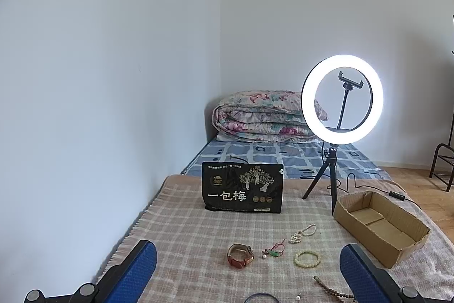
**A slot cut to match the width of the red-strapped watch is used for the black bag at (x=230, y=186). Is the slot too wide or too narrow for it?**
Too narrow

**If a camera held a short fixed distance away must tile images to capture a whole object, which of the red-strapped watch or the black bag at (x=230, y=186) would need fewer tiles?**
The red-strapped watch

